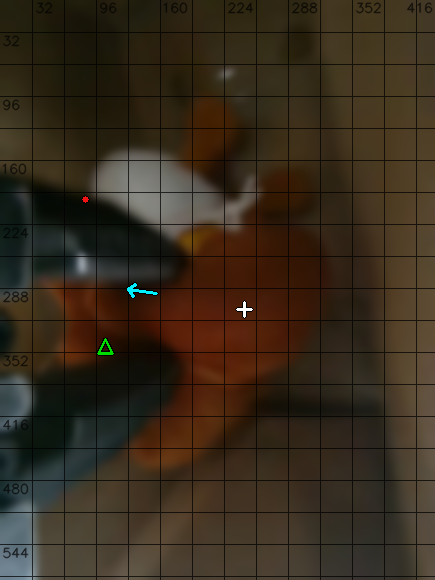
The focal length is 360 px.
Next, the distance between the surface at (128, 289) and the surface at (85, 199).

0.031 m

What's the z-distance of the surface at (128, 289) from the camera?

0.092 m

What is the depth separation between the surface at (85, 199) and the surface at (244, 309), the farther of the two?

0.022 m

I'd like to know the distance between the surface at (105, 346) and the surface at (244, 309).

0.042 m

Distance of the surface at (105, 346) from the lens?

0.102 m

